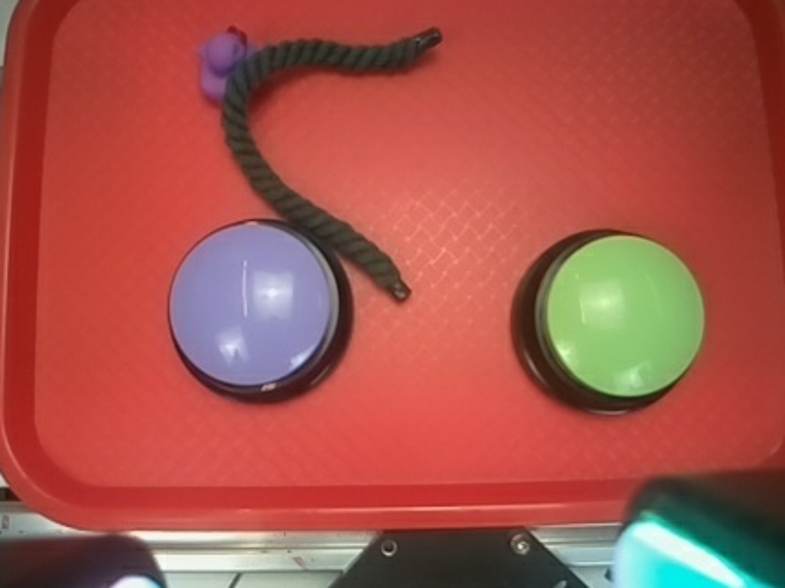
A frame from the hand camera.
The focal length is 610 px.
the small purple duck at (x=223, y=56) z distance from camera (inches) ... 11.3
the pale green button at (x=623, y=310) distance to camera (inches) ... 10.0
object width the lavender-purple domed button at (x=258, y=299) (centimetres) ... 7.6
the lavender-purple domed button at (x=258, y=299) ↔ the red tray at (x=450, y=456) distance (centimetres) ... 11.3
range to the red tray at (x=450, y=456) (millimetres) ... 286
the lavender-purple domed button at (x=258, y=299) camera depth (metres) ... 0.263
